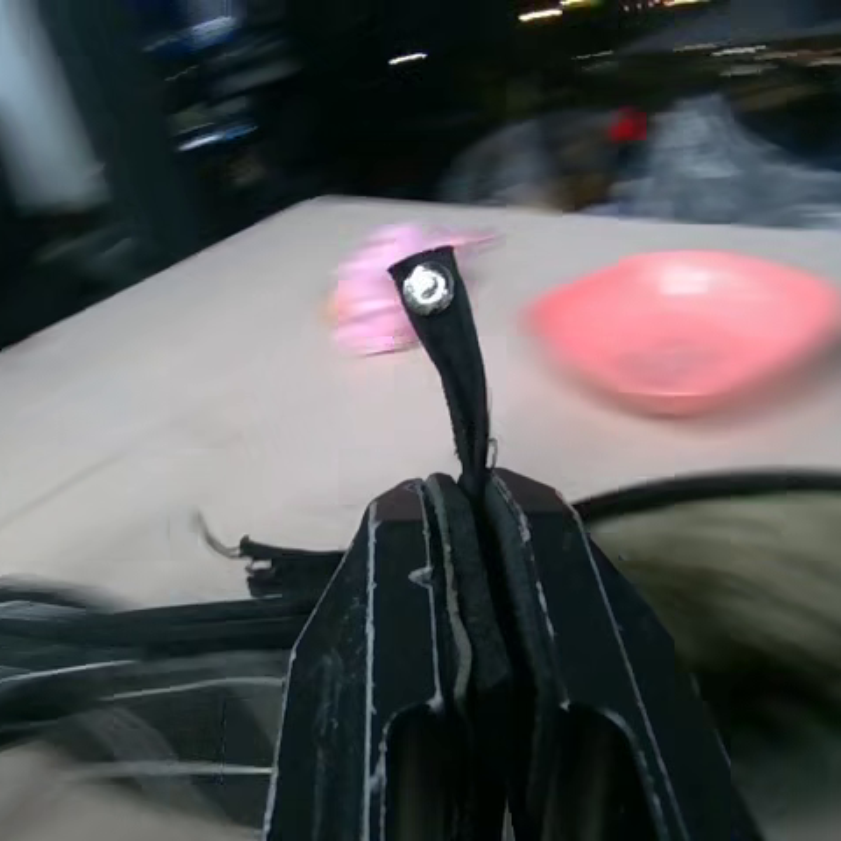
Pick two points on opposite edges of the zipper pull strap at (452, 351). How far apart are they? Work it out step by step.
True size ≈ 2.8 cm
Edges: (419, 252), (487, 455)
Size in the image = √((487 − 419)² + (455 − 252)²) = 214 px
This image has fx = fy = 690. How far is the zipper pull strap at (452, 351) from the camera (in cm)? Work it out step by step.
Depth = focal length × true size / size in the image = 690 × 2.8 / 214 = 9.0 cm
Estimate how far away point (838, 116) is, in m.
0.81
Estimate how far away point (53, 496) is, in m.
0.41
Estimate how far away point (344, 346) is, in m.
0.50
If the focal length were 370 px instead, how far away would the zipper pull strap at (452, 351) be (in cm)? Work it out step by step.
Depth = focal length × true size / size in the image = 370 × 2.8 / 214 = 4.8 cm
